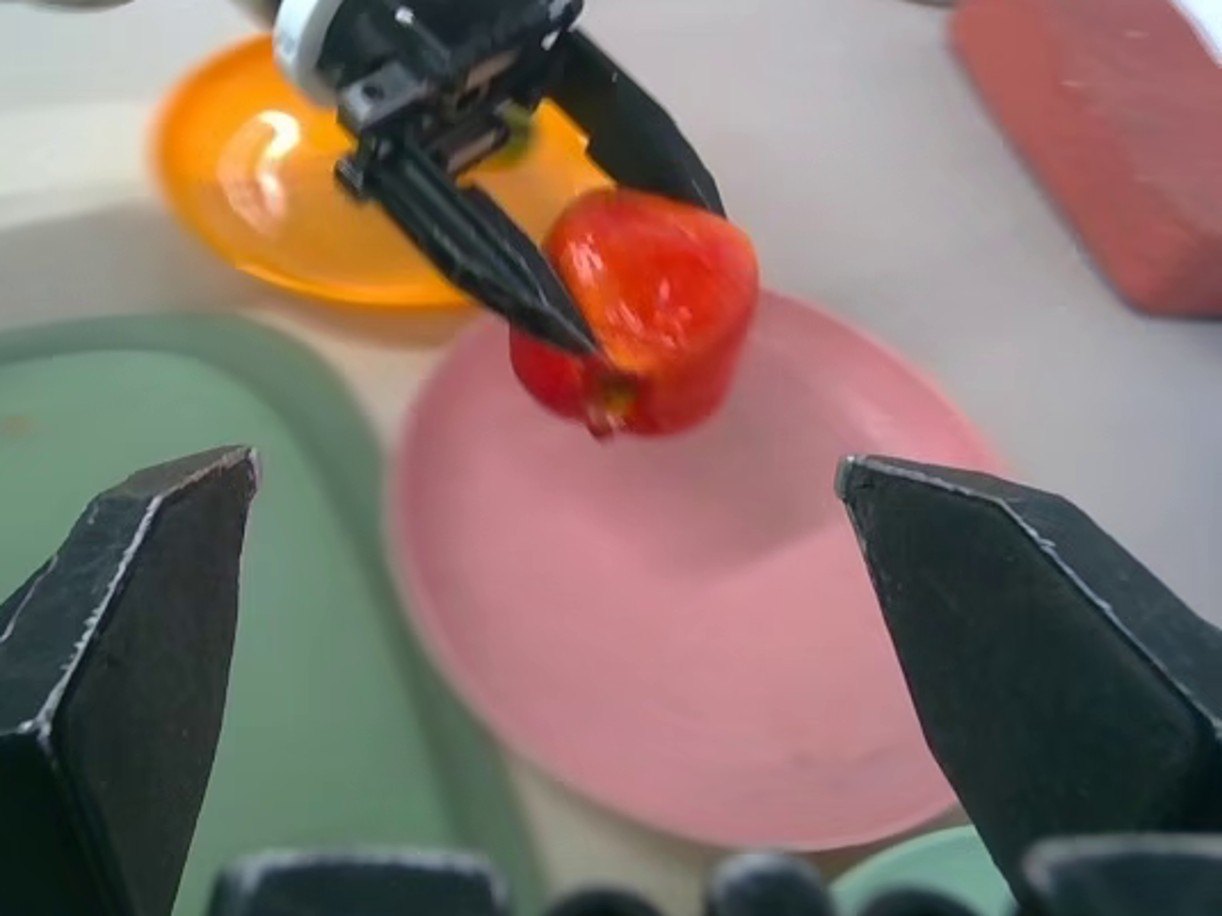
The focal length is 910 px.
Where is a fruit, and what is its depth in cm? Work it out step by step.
Position in the image: (661, 275)
Edges: (595, 436), (673, 202)
Apparent size = sqrt((673 - 595)**2 + (436 - 202)**2) = 247 px
Physical size ~ 6.6 cm
Distance = focal length * physical size / apparent size = 910 * 6.6 / 247 = 24.3 cm
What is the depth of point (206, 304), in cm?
32.8
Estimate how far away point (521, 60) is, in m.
0.247
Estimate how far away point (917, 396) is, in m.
0.312
